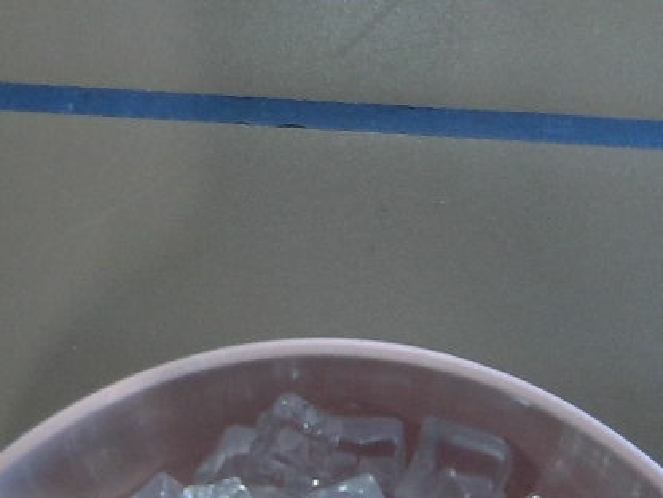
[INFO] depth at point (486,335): 24.5 centimetres
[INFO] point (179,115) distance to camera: 25.7 centimetres
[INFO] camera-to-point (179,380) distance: 15.0 centimetres
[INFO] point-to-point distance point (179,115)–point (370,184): 7.1 centimetres
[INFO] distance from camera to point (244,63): 26.0 centimetres
